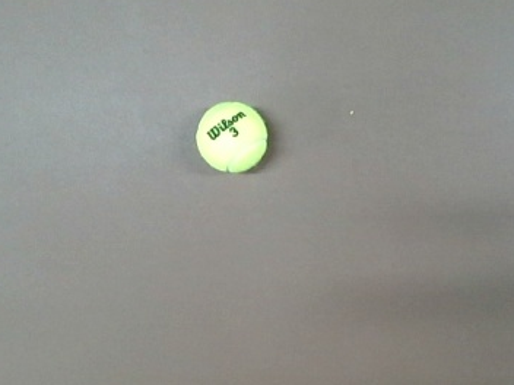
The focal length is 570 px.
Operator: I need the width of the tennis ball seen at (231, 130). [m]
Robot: ~0.066 m
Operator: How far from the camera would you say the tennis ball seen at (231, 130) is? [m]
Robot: ~0.526 m
